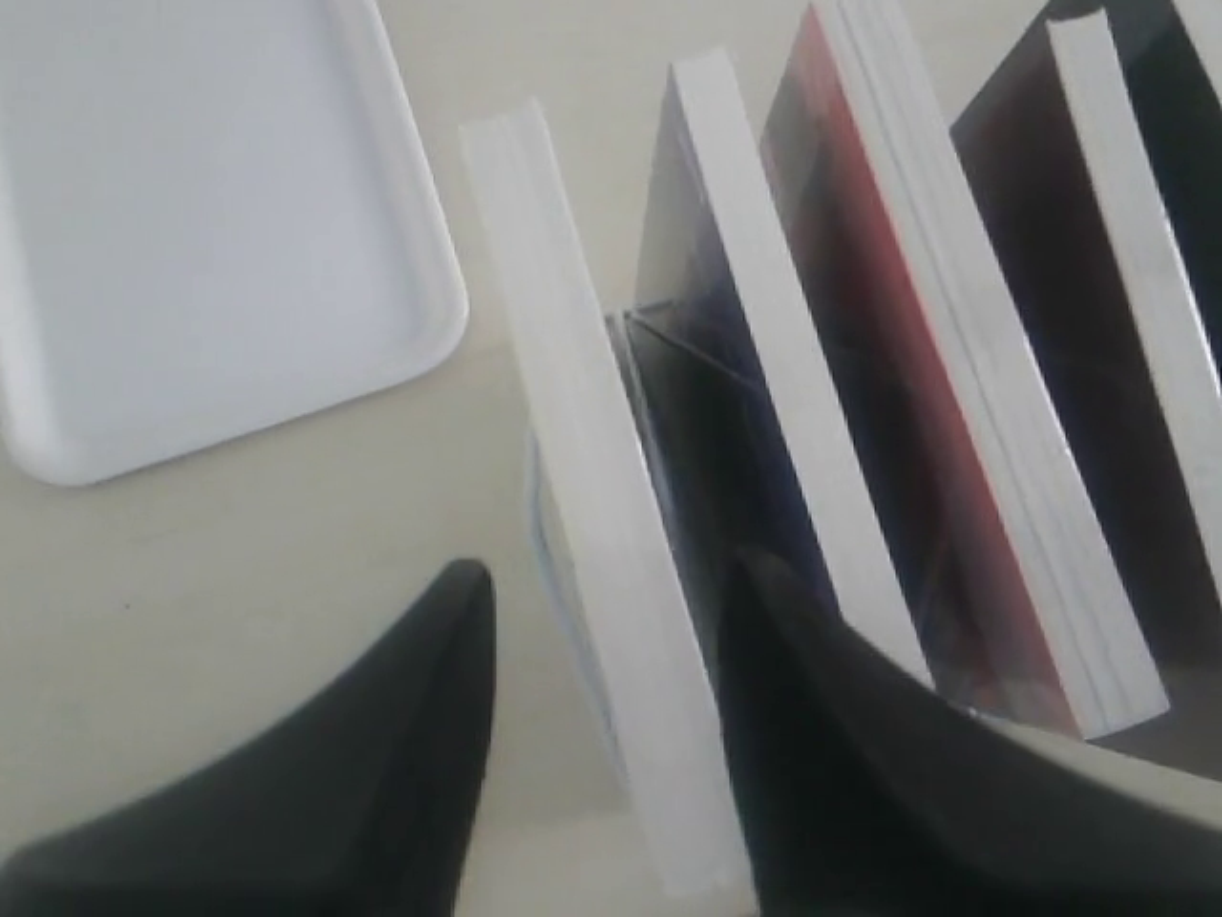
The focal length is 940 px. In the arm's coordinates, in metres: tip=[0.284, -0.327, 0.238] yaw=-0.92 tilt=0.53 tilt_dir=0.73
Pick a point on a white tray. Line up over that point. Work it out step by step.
White tray: at (231, 266)
Going straight down, the gripper lands at: (628, 642)
Gap right in the image ≈ -0.175 m
Gap up in the image ≈ 0.142 m
Image right, in the arm's axes = (cos(yaw), sin(yaw)) = (cos(-0.92), sin(-0.92)) = (0.606, -0.796)
Image up, in the arm's axes = (-sin(yaw), cos(yaw)) = (0.796, 0.606)
Move = gap right · image right + gap up · image up = -0.175 · (0.606, -0.796) + 0.142 · (0.796, 0.606) = (0.007, 0.225) m
New position = tip + move = (0.284, -0.327) + (0.007, 0.225) = (0.291, -0.102) m
Length of the move = √(0.007² + 0.225²) = 0.225 m
Lined up before the move (within 0.02 m)? 0.225 ≥ 0.02, so no
